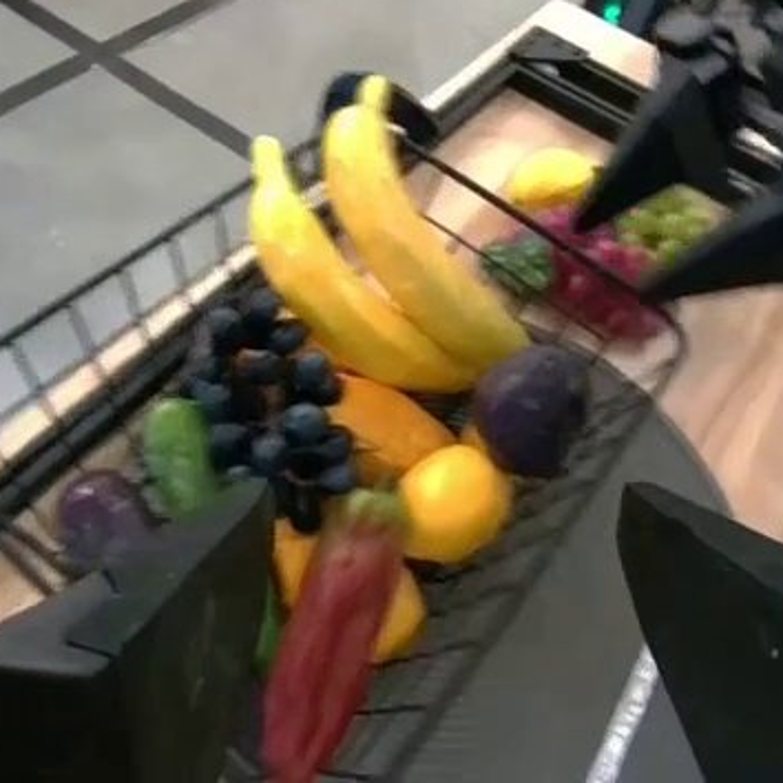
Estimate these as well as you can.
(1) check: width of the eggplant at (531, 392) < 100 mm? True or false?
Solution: True
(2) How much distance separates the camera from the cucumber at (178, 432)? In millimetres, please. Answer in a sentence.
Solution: Measured from the camera, the cucumber at (178, 432) is 332 mm away.
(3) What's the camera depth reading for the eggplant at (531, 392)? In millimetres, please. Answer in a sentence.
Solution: Looking through the camera, the eggplant at (531, 392) is about 331 mm away.
